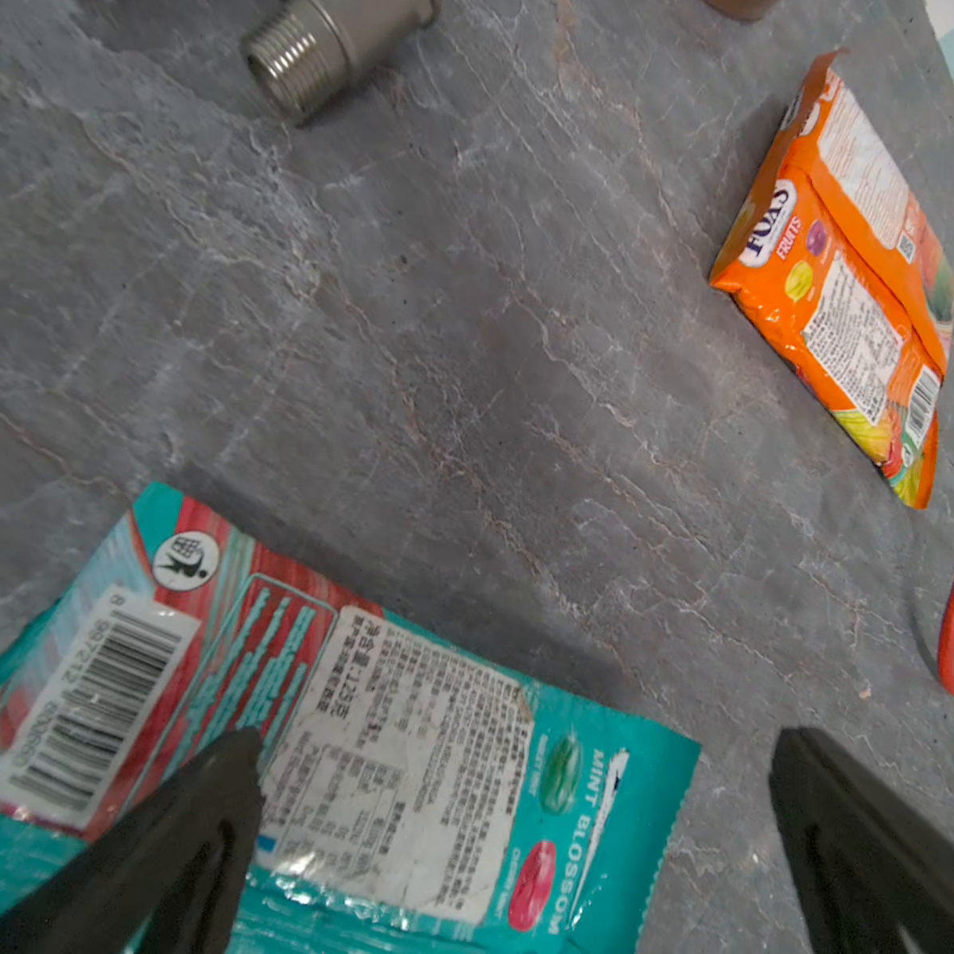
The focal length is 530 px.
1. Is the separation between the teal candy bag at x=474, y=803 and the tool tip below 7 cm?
yes
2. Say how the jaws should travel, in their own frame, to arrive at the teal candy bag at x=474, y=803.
left 0.9 cm, down 3.7 cm, forward 1.7 cm
